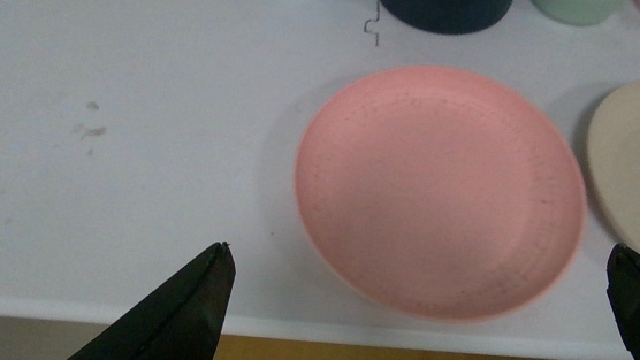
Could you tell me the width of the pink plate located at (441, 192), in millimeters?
approx. 221 mm

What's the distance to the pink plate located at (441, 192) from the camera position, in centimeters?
approx. 38.2 cm

